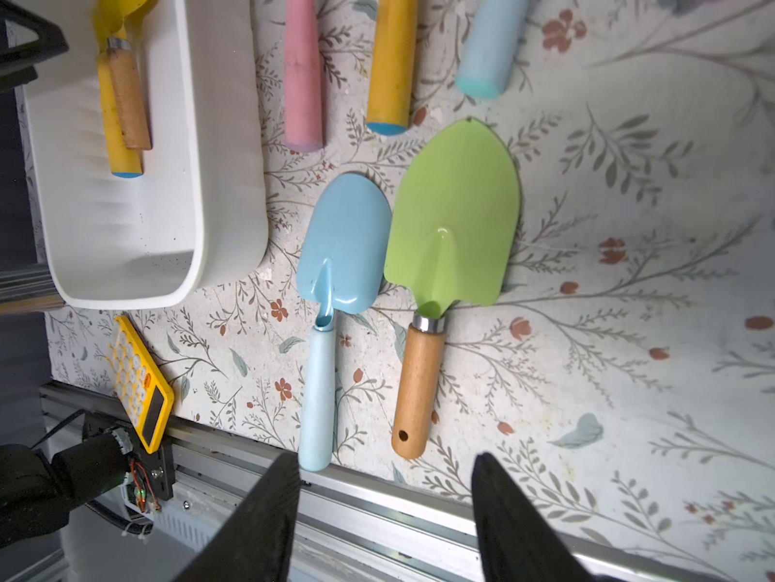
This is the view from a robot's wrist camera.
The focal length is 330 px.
the pale blue shovel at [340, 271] lateral side vs the fingertips = left
the pale blue shovel offset from the fingertips along pointing direction (centimeters) = 13.5
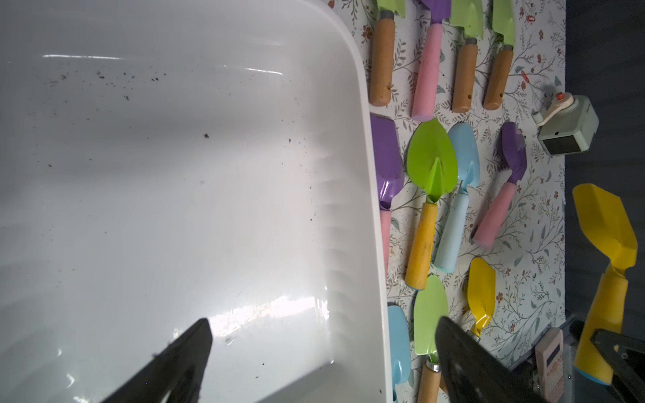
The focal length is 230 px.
the yellow blade at [482, 273] lateral side vs the fingertips = right
the yellow blade at [482, 273] offset from the fingertips along pointing direction (centimeters) = 20.1
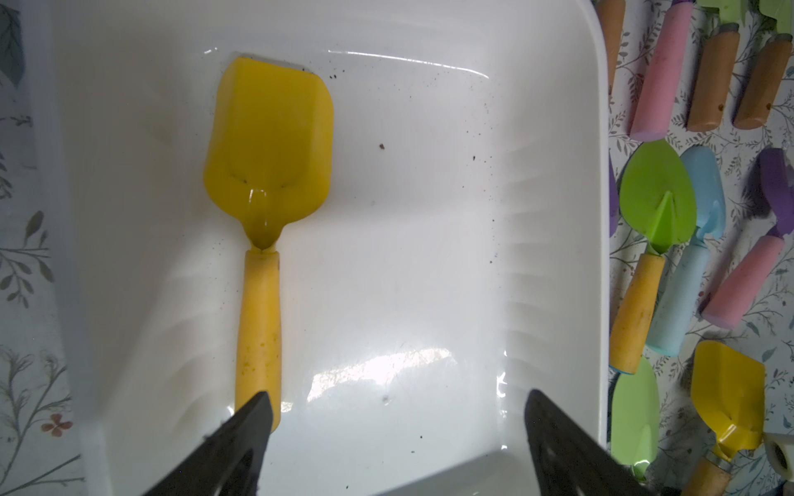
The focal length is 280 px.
the yellow shovel at [269, 156] lateral side vs the fingertips = left
the yellow shovel at [269, 156] offset from the fingertips along pointing direction (centimeters) = 8.2
